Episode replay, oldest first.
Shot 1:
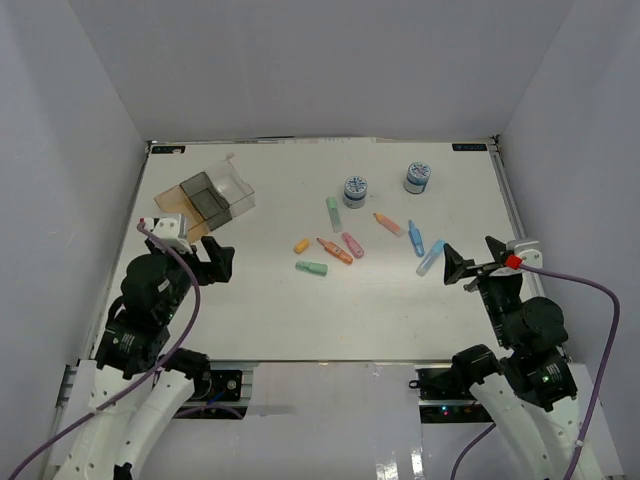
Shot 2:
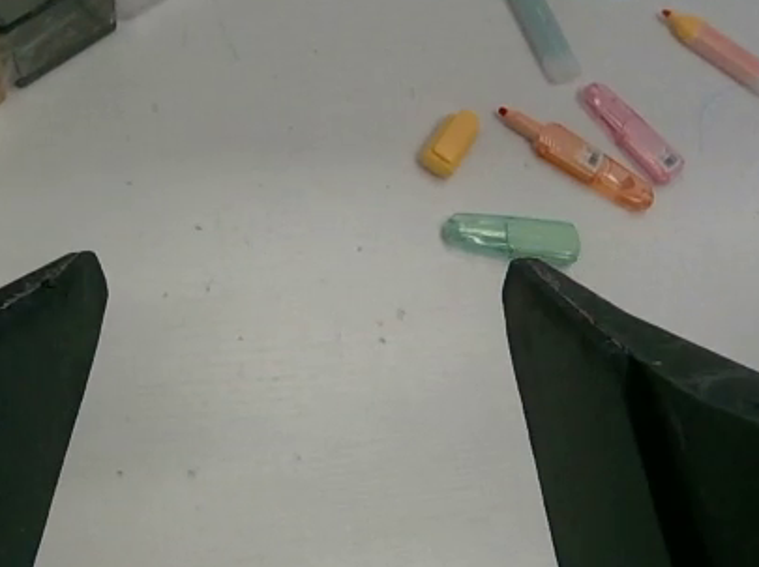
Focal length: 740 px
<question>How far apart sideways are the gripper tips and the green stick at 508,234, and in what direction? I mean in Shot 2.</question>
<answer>right by 115 mm</answer>
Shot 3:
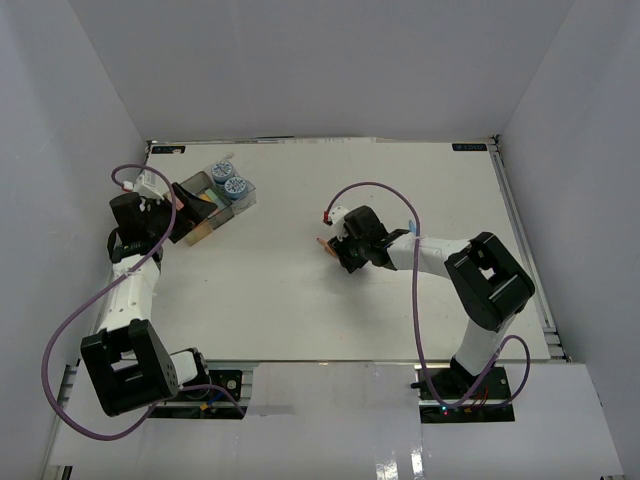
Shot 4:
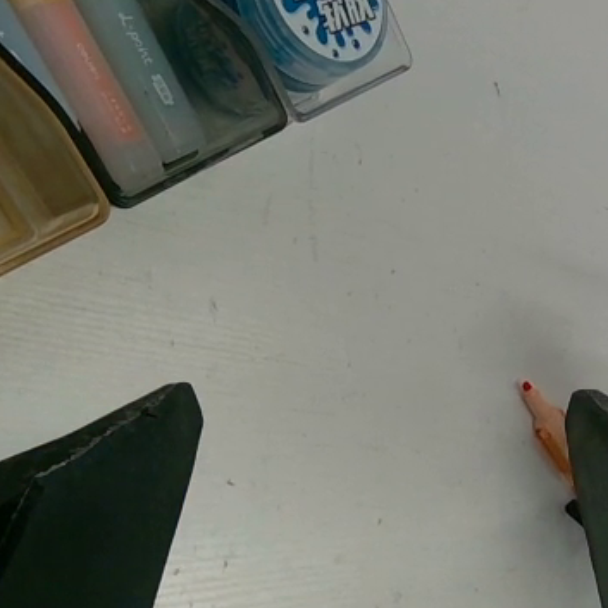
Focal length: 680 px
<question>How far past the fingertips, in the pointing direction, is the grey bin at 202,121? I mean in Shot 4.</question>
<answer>168 mm</answer>
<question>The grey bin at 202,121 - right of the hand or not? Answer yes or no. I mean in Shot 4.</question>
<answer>no</answer>
